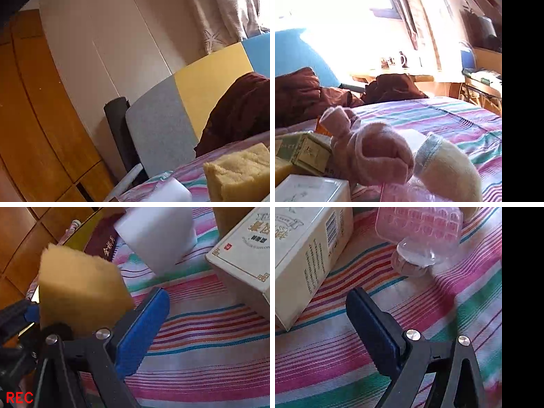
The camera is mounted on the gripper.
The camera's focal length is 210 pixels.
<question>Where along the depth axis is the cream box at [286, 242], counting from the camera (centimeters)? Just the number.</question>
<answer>11.0</answer>
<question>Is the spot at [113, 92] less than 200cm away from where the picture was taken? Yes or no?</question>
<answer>yes</answer>
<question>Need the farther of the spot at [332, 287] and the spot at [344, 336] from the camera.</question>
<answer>spot at [332, 287]</answer>
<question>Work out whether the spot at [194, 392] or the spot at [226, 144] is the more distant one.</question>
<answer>spot at [226, 144]</answer>
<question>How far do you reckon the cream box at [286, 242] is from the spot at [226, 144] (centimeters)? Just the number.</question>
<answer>45.9</answer>
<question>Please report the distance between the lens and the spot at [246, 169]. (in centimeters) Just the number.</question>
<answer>16.9</answer>
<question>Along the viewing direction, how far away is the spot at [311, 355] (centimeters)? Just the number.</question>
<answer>9.4</answer>
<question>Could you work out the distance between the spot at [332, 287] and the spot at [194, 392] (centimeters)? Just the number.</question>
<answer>11.9</answer>
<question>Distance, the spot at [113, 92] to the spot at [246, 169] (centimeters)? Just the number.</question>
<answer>151.5</answer>
